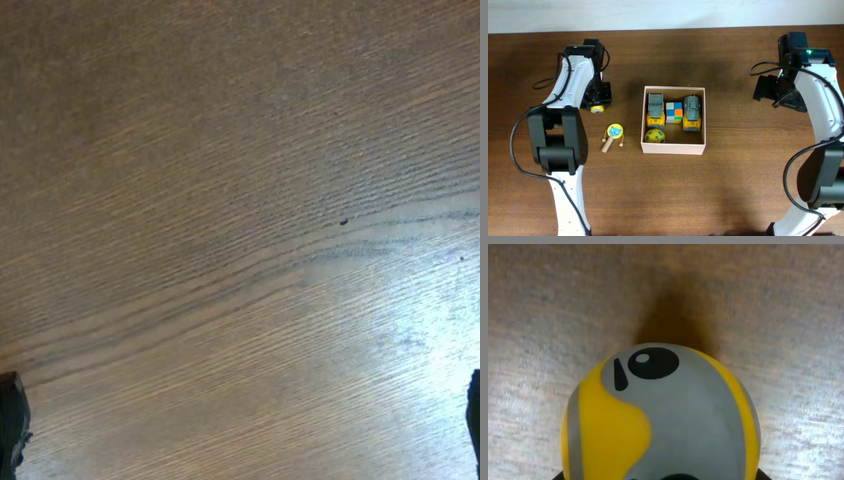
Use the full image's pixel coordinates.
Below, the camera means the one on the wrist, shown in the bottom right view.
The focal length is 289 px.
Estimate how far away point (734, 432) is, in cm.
6.7
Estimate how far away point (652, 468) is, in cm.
6.1
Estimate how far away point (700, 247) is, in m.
0.086
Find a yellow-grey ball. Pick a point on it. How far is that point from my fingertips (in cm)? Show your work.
Where the fingertips would meet: at (660, 468), depth ≈ 9.5 cm
Yellow-grey ball: at (662, 439), depth ≈ 6.3 cm
Forward = object depth − fingertip depth = 6.3 − 9.5 = -3.2 cm
Right of the fingertips ≈ 0.1 cm
Down from the fingertips ≈ -1.8 cm
Total distance = √(forward² + right² + down²) = √((-3.2)² + 0.1² + (-1.8)²) = 3.7 cm
